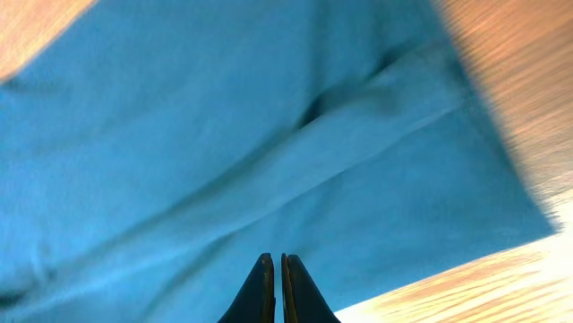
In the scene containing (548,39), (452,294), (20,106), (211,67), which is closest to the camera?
(548,39)

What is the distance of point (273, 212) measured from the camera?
223mm

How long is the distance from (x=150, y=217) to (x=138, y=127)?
0.080 m

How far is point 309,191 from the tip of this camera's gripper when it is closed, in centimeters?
12.1

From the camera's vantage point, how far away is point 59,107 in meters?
0.282

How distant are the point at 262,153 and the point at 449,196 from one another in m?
0.131

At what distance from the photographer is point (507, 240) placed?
178mm

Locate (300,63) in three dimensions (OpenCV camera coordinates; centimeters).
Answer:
(1.2, -7.0, 20.8)

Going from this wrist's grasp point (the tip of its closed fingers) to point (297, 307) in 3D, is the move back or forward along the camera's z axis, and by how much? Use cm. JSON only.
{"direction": "back", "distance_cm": 3.4}

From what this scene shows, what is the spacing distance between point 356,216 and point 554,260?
11.7 centimetres

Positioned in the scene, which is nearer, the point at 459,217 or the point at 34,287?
the point at 459,217

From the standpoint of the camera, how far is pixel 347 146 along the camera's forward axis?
0.665 ft

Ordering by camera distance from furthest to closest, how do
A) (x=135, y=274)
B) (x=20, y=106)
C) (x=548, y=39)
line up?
(x=20, y=106), (x=135, y=274), (x=548, y=39)

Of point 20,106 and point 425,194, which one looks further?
point 20,106

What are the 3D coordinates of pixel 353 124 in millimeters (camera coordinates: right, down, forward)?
(48, -25, 200)

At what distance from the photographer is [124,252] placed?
27.2cm

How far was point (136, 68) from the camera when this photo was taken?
0.824 ft

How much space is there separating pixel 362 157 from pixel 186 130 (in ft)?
0.467

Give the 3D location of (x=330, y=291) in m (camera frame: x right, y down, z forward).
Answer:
(0.035, 0.097, 0.214)

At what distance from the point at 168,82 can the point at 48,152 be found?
6.31 inches

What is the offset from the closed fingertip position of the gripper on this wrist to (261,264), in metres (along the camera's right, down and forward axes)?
(-0.006, -0.005, -0.012)

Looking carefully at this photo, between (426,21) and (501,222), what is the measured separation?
135 mm

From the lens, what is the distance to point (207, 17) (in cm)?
22.7

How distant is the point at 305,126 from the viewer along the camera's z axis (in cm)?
21.1

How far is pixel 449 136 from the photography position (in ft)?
0.601

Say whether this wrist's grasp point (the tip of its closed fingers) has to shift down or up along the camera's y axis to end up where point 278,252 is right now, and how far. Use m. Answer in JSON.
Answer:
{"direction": "down", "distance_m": 0.036}

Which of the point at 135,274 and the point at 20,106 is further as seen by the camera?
the point at 20,106
